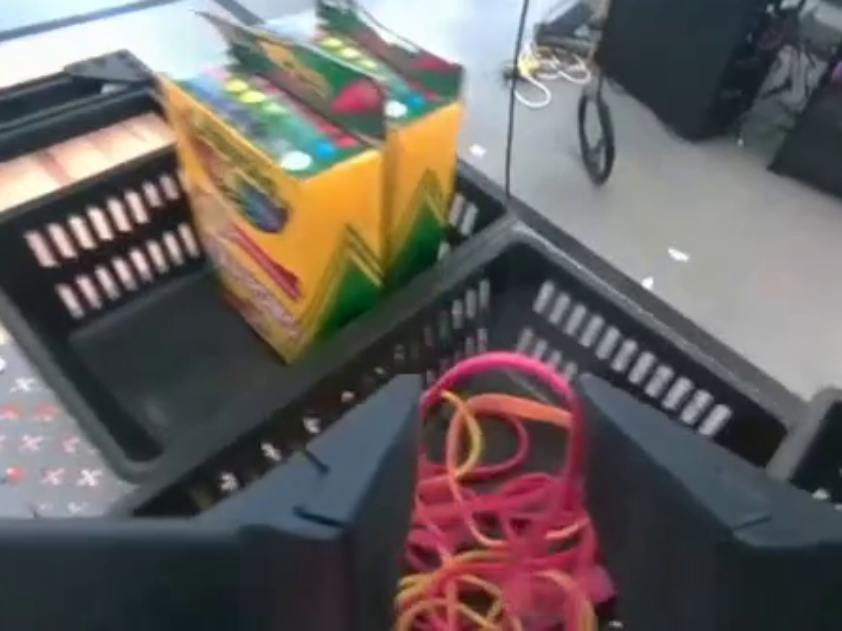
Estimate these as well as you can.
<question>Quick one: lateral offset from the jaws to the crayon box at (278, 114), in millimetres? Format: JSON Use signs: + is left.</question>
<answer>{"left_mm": 59}</answer>
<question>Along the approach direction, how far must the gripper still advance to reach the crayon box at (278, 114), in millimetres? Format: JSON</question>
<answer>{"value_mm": 81}</answer>
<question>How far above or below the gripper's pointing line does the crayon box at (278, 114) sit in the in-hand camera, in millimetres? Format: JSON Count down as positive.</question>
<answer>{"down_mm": -43}</answer>
